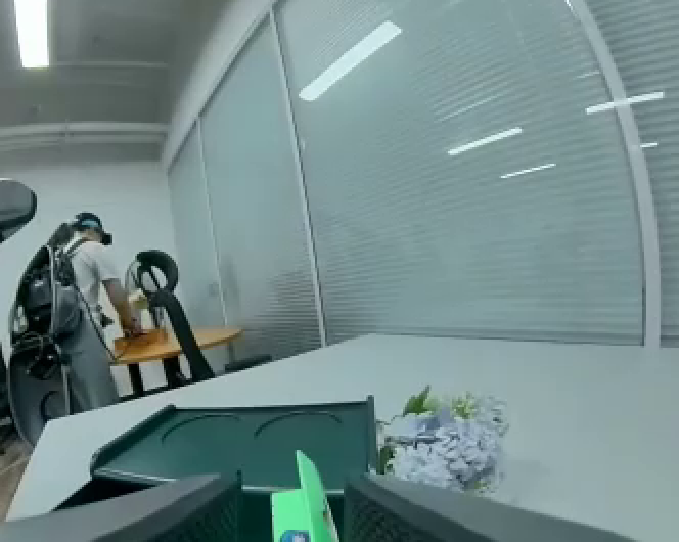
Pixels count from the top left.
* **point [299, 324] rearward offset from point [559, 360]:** 962 millimetres
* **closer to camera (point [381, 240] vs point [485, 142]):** point [485, 142]
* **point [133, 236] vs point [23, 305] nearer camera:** point [23, 305]
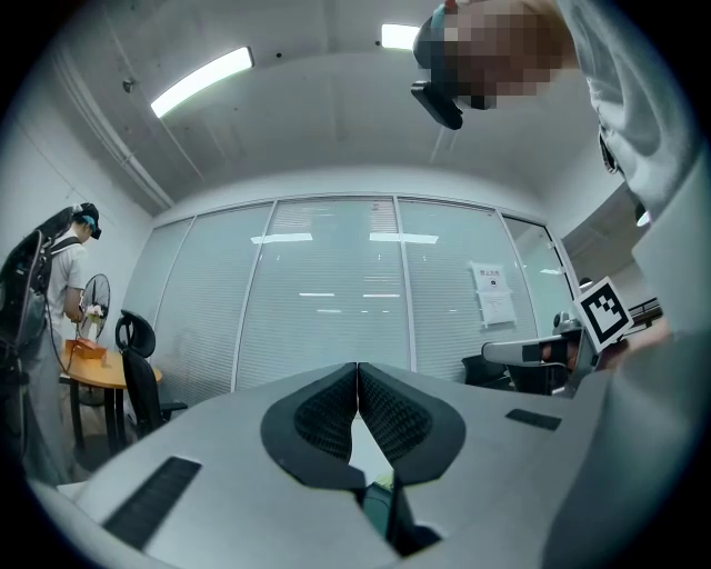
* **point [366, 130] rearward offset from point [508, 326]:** 840 millimetres
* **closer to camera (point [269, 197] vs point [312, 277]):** point [312, 277]
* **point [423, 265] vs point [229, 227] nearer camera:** point [423, 265]
